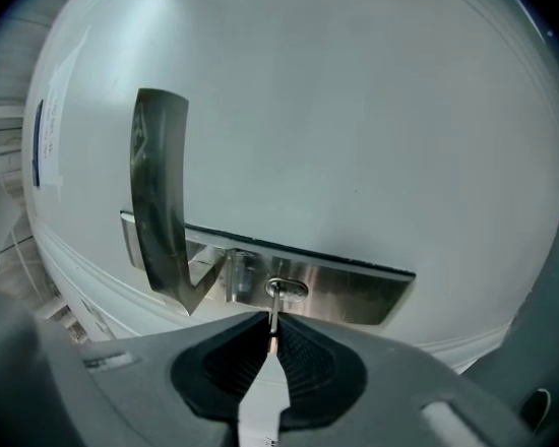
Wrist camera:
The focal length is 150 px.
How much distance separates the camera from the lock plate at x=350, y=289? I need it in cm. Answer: Looking through the camera, the lock plate at x=350, y=289 is about 11.3cm away.
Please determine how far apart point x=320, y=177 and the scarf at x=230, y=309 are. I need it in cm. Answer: There isn't a scarf in this view.
